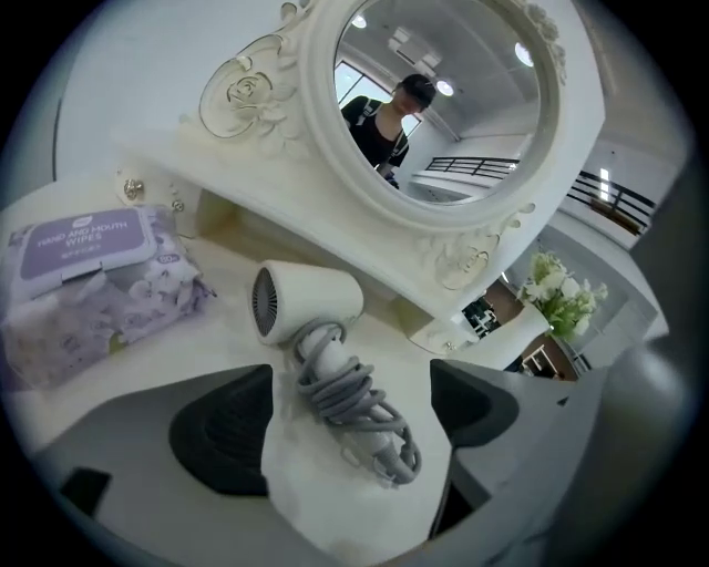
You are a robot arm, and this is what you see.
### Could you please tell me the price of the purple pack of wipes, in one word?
Unknown

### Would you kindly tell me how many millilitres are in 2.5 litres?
2500 millilitres

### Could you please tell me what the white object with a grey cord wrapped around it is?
A hair dryer

### distance from camera to the surface at <320, 194>, in centimeters? Round it. Return JSON.
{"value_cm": 23}

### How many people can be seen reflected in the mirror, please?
There is one person reflected in the mirror.

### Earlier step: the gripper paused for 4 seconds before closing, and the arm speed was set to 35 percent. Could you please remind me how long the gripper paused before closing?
4 seconds

